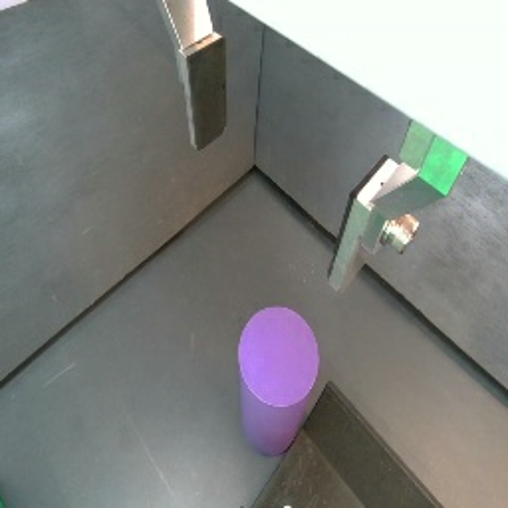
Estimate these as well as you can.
width (the tall slim purple cylinder seen at 278,352): 4 centimetres
